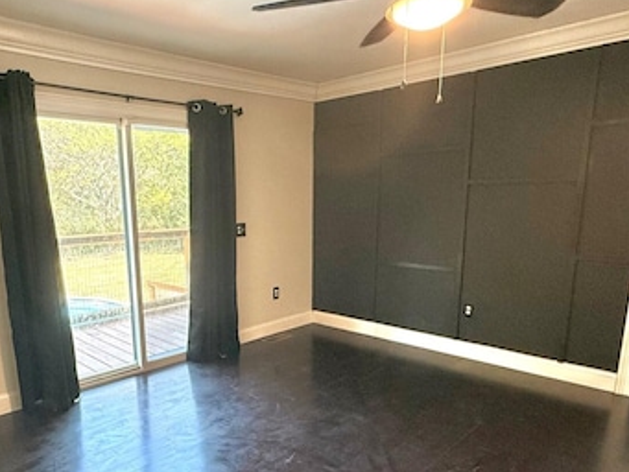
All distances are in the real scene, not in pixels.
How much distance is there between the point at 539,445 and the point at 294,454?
4.50 feet

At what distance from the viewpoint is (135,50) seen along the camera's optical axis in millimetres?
3409

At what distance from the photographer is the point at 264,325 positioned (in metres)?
4.70

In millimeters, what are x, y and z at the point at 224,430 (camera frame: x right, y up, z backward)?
(-559, -1182, -2739)

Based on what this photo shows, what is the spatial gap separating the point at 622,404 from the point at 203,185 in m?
3.30

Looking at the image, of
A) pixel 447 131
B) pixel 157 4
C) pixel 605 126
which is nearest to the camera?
pixel 157 4

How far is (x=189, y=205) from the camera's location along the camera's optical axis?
12.8 ft

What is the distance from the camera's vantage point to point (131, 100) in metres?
3.47

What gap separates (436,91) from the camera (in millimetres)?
4293

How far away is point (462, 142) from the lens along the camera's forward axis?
4.17 metres

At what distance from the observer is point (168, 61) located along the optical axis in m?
3.64

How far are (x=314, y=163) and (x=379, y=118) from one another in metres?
0.80

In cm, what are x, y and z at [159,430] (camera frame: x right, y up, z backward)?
(-95, -118, -270)

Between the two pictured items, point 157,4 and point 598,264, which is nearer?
point 157,4

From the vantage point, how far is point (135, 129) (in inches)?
141

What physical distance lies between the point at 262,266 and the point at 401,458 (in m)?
2.48

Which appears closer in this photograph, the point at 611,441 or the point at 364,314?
the point at 611,441

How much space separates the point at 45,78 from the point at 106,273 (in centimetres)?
138

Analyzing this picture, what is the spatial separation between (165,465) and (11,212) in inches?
69.0

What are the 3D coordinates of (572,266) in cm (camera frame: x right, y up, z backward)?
(178, -25, -372)

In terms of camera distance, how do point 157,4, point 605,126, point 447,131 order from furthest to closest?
point 447,131, point 605,126, point 157,4

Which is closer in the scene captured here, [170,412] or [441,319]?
[170,412]

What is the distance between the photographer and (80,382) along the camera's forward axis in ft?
10.6
